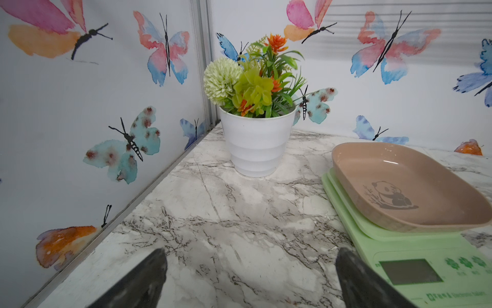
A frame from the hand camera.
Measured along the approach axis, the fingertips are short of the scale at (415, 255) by 5.8 cm.
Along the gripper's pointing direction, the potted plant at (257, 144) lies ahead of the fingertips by 17.6 cm.
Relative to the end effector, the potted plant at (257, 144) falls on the right.
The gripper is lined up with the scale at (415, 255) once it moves 18.0 cm to the right and 8.5 cm down.
